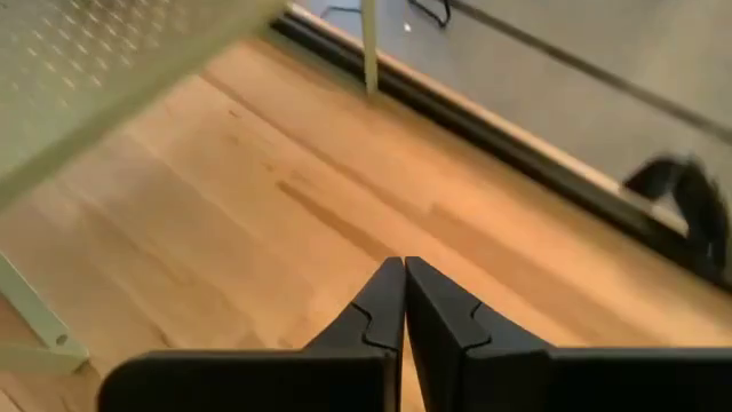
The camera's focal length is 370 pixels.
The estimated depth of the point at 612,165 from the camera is 51in.
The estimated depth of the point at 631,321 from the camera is 11in.
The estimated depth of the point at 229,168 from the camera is 13in.
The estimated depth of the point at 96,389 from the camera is 10in.
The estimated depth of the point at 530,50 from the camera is 60in.
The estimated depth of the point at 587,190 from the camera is 12in.
